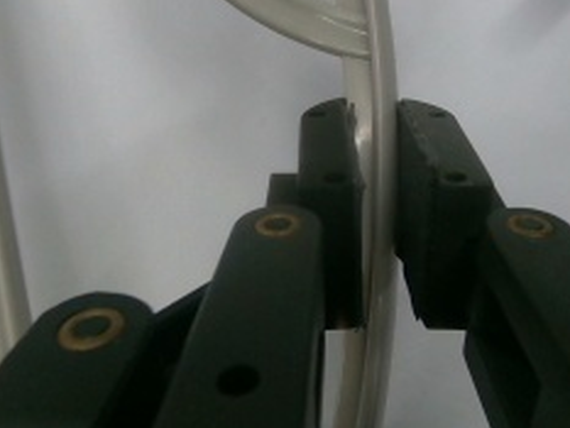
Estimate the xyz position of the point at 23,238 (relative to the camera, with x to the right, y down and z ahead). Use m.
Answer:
(-0.066, 0.006, 0.143)

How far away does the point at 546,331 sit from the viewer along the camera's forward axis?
0.06 metres

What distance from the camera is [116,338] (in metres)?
0.07

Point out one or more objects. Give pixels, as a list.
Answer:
- hanger [377,59]

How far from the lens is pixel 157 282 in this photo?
0.469ft

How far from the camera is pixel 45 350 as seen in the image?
0.210 ft

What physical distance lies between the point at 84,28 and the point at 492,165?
0.12 m

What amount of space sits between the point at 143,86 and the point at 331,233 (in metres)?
0.09

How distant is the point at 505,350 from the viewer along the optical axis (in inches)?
2.87

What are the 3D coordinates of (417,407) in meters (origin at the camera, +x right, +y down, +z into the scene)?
(0.035, 0.051, 0.138)

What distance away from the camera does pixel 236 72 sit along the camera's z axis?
146 mm

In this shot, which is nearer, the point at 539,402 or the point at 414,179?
the point at 539,402

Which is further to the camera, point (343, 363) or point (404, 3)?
point (404, 3)

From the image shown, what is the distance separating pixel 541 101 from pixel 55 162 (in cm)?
13.3

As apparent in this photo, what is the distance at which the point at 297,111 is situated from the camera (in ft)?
0.47

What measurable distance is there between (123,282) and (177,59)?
61mm

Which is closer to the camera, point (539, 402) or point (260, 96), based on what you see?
point (539, 402)

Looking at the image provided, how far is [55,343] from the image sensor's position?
0.07 metres
